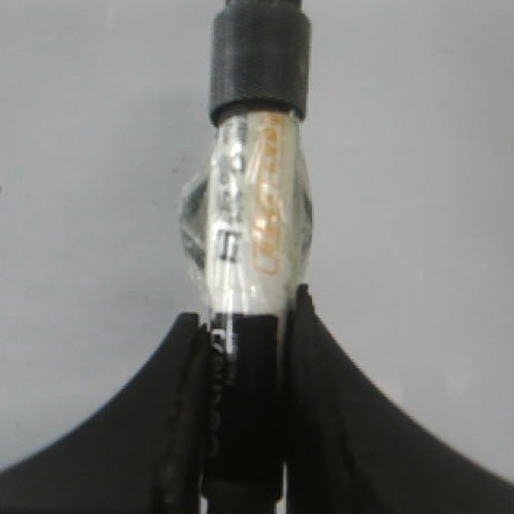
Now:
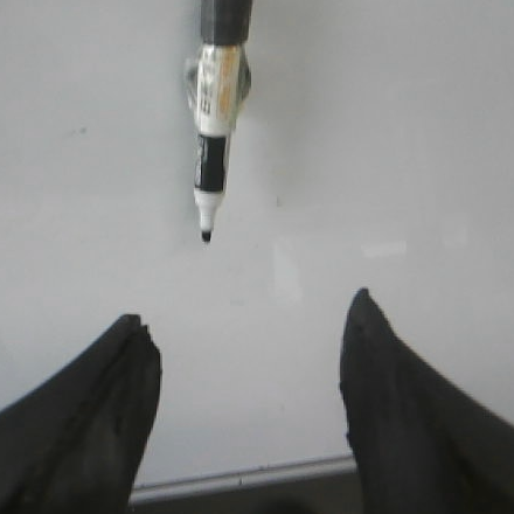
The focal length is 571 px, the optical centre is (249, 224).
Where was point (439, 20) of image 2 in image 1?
[506, 88]
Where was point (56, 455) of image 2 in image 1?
on the gripper
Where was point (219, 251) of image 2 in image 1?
hidden
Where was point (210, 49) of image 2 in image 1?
moved
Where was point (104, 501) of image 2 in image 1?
on the gripper
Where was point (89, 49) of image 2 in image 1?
[15, 80]
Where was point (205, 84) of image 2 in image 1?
moved
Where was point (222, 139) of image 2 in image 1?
moved
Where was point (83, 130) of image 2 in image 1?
out of view
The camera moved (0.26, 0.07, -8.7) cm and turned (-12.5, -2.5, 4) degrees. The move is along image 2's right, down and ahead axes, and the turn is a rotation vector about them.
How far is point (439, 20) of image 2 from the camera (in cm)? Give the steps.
Same point in image 1: (506, 88)
Lens distortion: small
Without the rotation = (506, 88) rotated by (12.5, 2.5, -4) degrees = (545, -79)
Disparity in x = 545 − 439 = 106 px
Pixels from centre = 545 − 249 = 296 px
Depth = (focal length × move right − pixels from centre × move ahead) ÷ disparity = (571 × 0.26 − 296 × (-8.7)) ÷ 106 = (148.46 − (-2575.2)) ÷ 106 = 2723.66 ÷ 106 = 25.7 cm
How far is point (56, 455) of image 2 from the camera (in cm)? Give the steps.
Same point in image 1: it moves with the camera, so can't triangulate
Depth ≈ 7.1 cm
